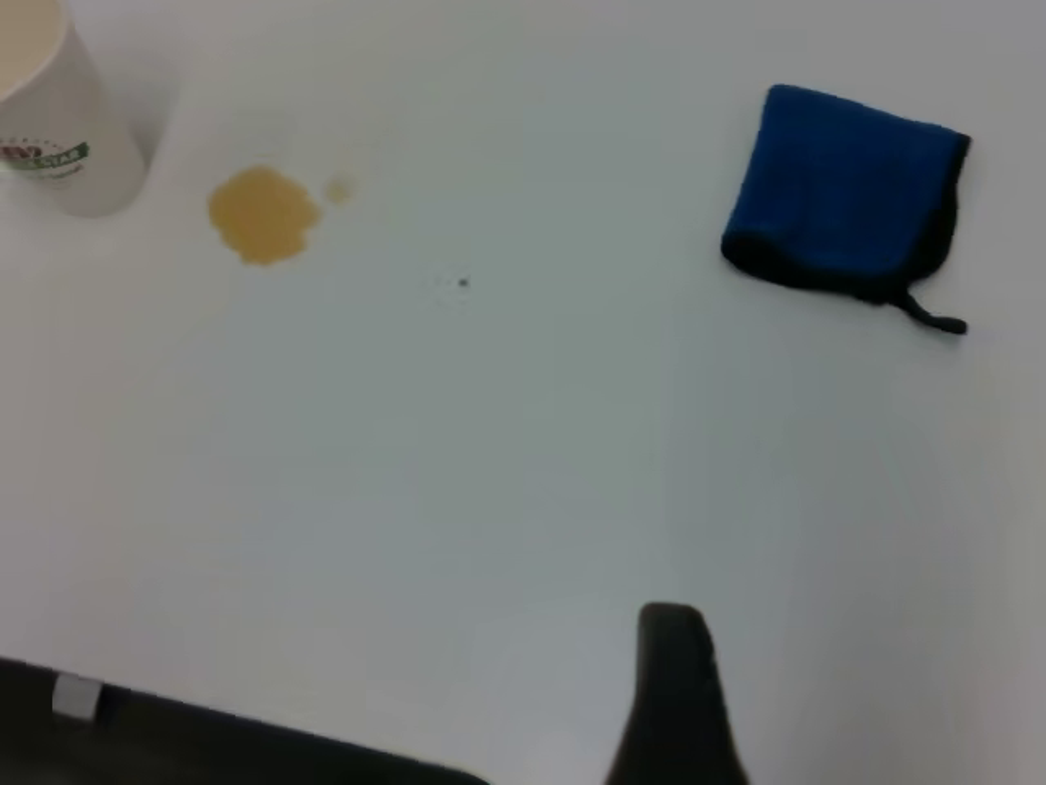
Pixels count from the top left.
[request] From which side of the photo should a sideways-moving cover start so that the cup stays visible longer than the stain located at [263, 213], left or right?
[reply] right
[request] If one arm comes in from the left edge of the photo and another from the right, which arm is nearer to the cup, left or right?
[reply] left
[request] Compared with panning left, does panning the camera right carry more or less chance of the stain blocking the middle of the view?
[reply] less
